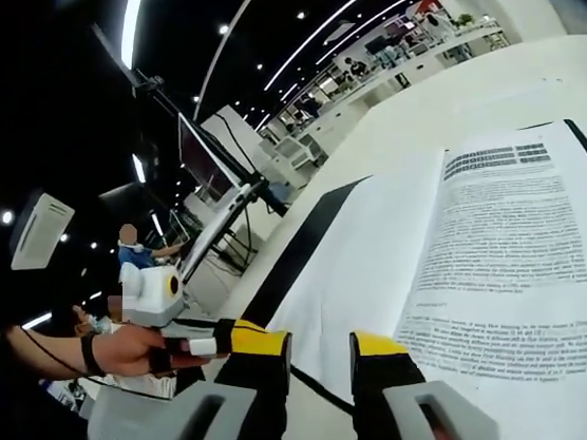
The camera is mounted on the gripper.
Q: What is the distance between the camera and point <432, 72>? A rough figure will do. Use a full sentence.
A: The depth at point <432, 72> is 5 ft.
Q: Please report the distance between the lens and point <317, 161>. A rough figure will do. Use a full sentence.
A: From the viewpoint of this photo, point <317, 161> is 11 ft away.
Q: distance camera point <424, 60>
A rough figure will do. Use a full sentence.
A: Along the camera's viewing axis, point <424, 60> is 5 ft out.
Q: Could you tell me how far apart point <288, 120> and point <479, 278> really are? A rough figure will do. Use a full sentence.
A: Going straight from point <288, 120> to point <479, 278> covers 19 ft.
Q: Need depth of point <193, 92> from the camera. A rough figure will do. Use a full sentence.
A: The depth of point <193, 92> is 11 ft.
